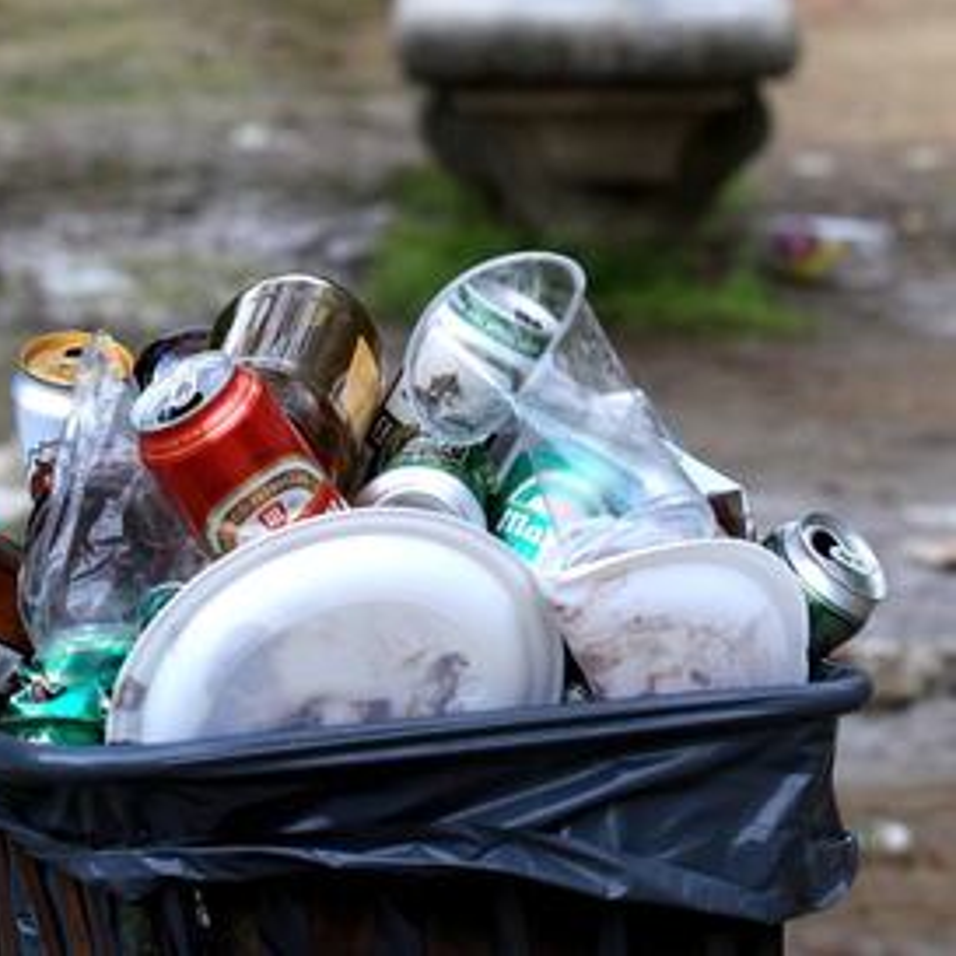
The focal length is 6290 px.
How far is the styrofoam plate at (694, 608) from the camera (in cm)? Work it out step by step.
Edges: (560, 626), (808, 608)
Actual size ≈ 15.8 cm
Size in pixels = √((808 - 560)² + (626 - 608)²) = 249 px
Distance = focal length × actual size / size in pixels = 6290 × 15.8 / 249 = 399.1 cm
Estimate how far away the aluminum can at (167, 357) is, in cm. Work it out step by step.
Edges: (134, 377), (210, 330)
Actual size ≈ 6.6 cm
Size in pixels = √((210 - 134)² + (377 - 330)²) = 89 px
Distance = focal length × actual size / size in pixels = 6290 × 6.6 / 89 = 466.4 cm
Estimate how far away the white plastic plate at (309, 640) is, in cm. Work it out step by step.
Edges: (115, 683), (563, 637)
Actual size ≈ 28.0 cm
Size in pixels = √((563 - 115)² + (683 - 637)²) = 450 px
Distance = focal length × actual size / size in pixels = 6290 × 28.0 / 450 = 391.4 cm
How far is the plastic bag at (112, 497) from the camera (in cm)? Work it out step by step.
Edges: (88, 345), (177, 587)
Actual size ≈ 17.4 cm
Size in pixels = √((177 - 88)² + (587 - 345)²) = 258 px
Distance = focal length × actual size / size in pixels = 6290 × 17.4 / 258 = 424.2 cm
